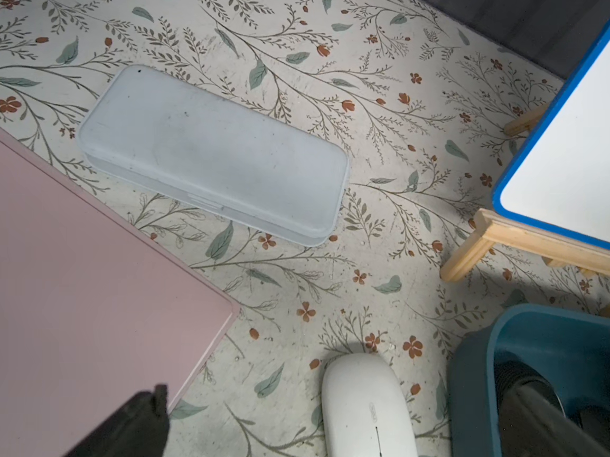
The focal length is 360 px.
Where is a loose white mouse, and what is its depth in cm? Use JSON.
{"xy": [371, 443], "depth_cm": 22.6}
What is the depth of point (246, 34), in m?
0.383
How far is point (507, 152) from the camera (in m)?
0.425
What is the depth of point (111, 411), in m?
0.217
